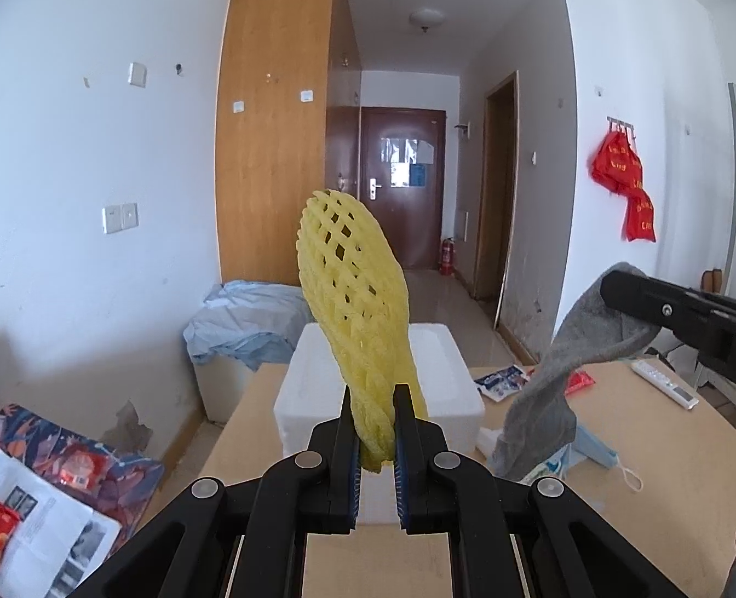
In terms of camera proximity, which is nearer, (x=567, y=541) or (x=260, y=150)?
(x=567, y=541)

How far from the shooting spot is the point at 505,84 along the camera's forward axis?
6.913ft

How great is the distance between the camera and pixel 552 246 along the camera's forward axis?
1.700 metres

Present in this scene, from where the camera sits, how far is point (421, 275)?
4.000 metres

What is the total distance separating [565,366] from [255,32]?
1959mm

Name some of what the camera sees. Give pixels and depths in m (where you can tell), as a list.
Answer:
- yellow foam net [351, 299]
- bench [647, 447]: 0.353 m
- grey sock [554, 381]: 0.145 m
- white foam box [450, 392]: 0.281 m

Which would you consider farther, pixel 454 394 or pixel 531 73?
pixel 531 73

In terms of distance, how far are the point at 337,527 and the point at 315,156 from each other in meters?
1.660

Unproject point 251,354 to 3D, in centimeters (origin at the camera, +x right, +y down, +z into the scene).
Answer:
(-47.3, 22.4, 130.1)

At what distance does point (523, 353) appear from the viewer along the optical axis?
202.5 cm

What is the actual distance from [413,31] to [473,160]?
57.39 inches

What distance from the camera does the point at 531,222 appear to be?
77.38 inches

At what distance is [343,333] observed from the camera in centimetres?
10.6

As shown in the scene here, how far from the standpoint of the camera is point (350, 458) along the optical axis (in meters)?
0.083

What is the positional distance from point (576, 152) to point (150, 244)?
1979 mm

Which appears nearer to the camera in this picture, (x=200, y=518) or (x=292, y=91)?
(x=200, y=518)

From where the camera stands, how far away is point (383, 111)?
143.32 inches

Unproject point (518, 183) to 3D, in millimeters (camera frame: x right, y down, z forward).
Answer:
(1065, -825, 2127)
